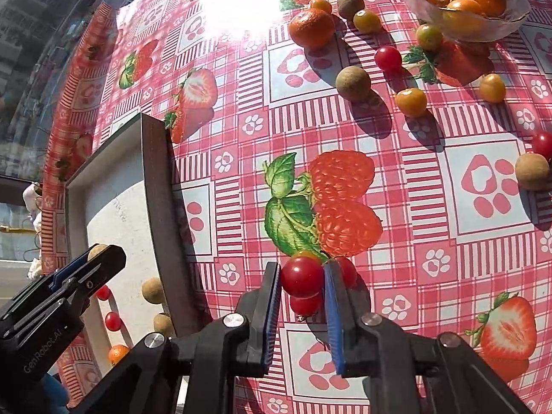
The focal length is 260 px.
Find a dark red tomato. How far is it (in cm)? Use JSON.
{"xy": [303, 307], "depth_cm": 16.2}
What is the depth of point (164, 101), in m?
0.257
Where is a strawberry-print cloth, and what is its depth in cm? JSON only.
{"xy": [469, 253], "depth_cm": 14.8}
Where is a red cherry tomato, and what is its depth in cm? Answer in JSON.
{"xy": [303, 272], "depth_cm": 11.0}
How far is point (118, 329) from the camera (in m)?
0.232
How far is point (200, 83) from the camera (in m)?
0.239
